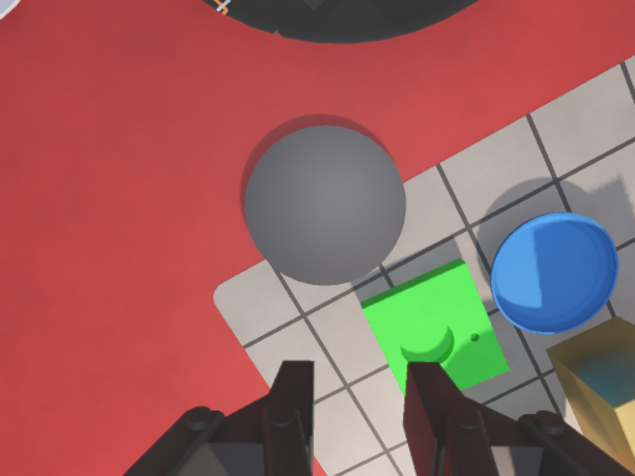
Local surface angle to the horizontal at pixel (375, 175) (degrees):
0
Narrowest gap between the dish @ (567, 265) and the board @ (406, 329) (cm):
0.7
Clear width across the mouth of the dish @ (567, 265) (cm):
7.3
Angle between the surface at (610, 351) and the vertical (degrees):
0
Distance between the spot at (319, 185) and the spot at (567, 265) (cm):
16.2
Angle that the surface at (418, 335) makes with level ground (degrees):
0
